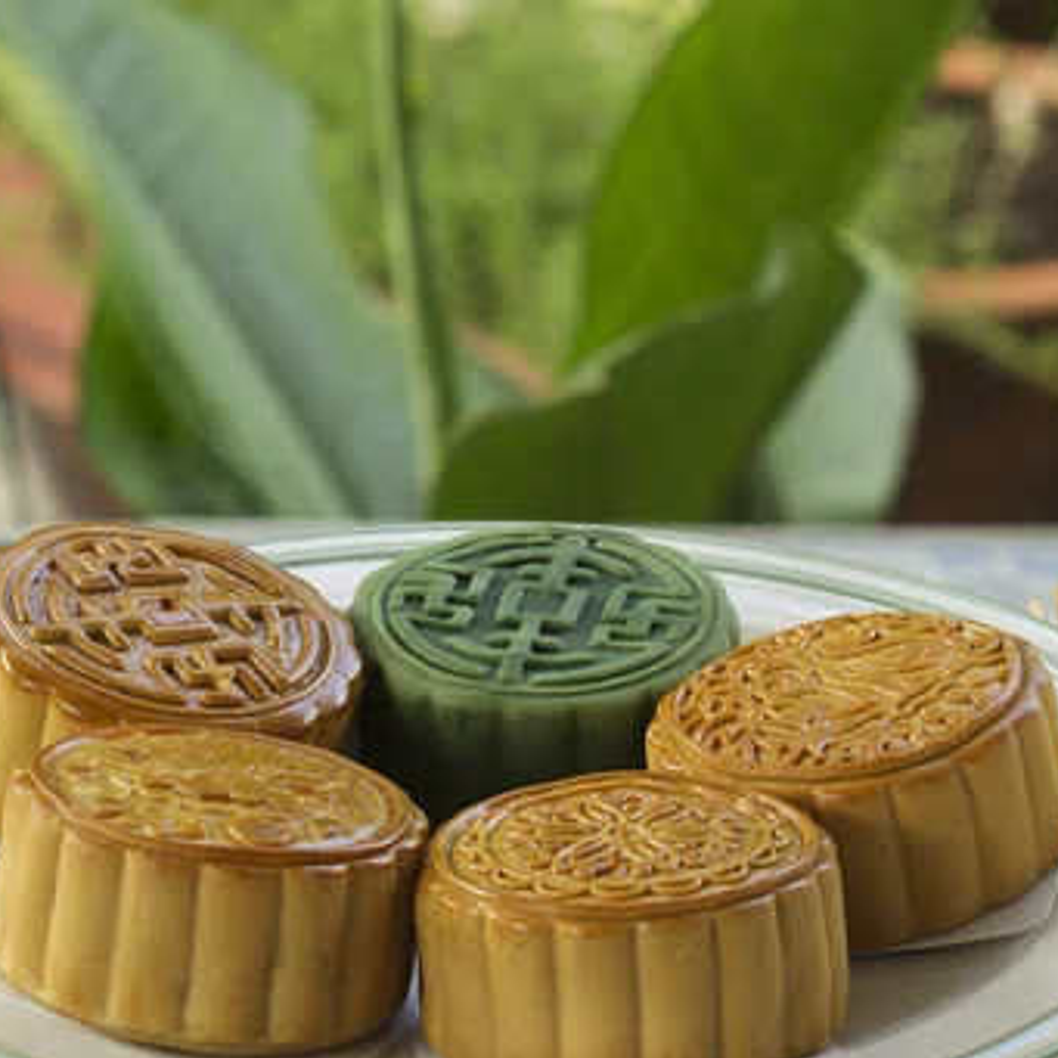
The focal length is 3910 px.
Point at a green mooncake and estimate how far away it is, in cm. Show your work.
Location: (525, 656)
Opposite edges: (361, 708), (727, 597)
Apparent size = sqrt((727 - 361)^2 + (708 - 597)^2) = 382 px
Physical size: about 7.1 cm
Distance = focal length * physical size / apparent size = 3910 * 7.1 / 382 = 72.7 cm
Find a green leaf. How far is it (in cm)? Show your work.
Location: (659, 411)
Opposite edges: (435, 516), (864, 283)
Apparent size = sqrt((864 - 435)^2 + (516 - 283)^2) = 488 px
Physical size: about 13.0 cm
Distance = focal length * physical size / apparent size = 3910 * 13.0 / 488 = 104.2 cm
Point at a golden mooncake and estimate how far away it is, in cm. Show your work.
Location: (206, 888)
Opposite edges: (1, 864), (411, 913)
Apparent size = sqrt((411 - 1)^2 + (913 - 864)^2) = 413 px
Physical size: about 6.7 cm
Distance = focal length * physical size / apparent size = 3910 * 6.7 / 413 = 63.4 cm
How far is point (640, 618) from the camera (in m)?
0.735
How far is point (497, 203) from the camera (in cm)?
164.0
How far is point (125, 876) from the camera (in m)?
0.627
